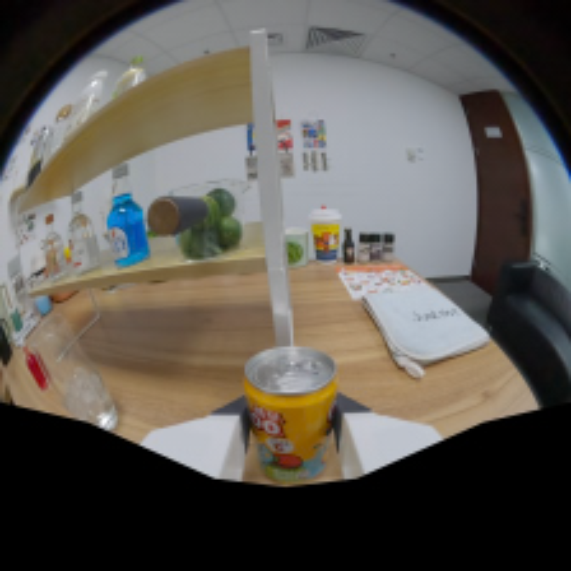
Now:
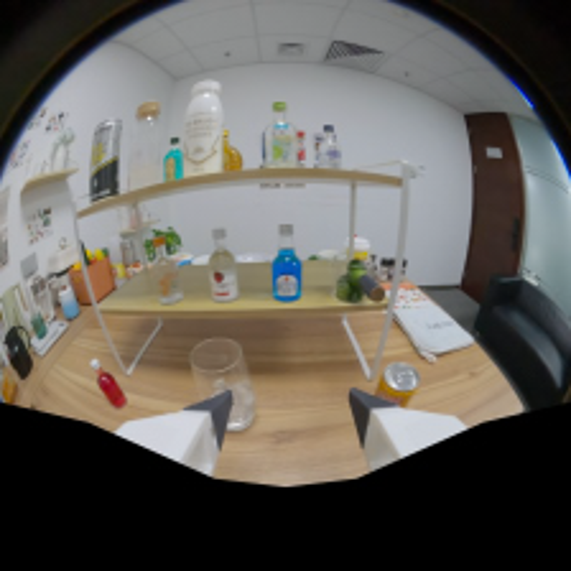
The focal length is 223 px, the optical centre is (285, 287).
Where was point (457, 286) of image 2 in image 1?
[467, 278]
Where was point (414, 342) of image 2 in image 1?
[388, 342]
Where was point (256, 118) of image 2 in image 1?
hidden
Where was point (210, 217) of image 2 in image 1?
hidden
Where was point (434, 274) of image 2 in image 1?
[442, 265]
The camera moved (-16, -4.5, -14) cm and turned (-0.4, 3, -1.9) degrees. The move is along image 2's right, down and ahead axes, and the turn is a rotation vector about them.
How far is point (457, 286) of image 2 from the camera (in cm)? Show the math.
Same point in image 1: (467, 278)
Lens distortion: too large to triangulate
Estimated depth ≈ 236.1 cm
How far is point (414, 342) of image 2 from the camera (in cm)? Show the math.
Same point in image 1: (388, 342)
Lens distortion: too large to triangulate
Estimated depth ≈ 41.8 cm
